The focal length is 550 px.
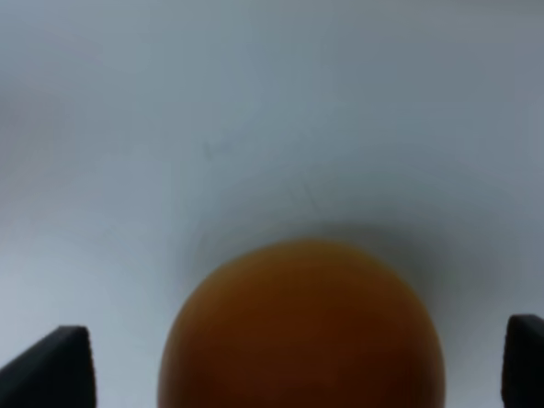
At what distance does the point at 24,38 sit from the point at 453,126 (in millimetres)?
123

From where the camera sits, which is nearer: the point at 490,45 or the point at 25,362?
the point at 25,362

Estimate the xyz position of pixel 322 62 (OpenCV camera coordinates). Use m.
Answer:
(0.014, -0.039, 0.153)

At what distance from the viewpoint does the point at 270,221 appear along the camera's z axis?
158 millimetres

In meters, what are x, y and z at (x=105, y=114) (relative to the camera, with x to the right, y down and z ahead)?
(-0.048, -0.026, 0.160)

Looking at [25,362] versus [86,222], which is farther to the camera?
[86,222]

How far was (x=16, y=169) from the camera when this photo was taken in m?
0.163

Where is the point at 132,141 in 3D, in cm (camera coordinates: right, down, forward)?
(-4.0, -1.8, 16.0)

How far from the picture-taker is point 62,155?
0.162 meters

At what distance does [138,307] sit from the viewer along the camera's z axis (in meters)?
0.163

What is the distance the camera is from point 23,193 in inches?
6.44

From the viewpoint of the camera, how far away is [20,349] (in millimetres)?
167

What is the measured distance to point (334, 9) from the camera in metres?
0.152

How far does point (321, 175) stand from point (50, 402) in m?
0.088

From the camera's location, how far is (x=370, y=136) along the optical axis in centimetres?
15.3

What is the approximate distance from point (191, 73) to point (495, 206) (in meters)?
0.092

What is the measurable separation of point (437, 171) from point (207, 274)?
0.233 ft

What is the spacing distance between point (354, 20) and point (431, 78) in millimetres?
26

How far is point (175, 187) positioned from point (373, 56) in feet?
0.217

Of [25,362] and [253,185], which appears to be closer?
[25,362]

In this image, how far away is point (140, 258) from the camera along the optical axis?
16.2 cm
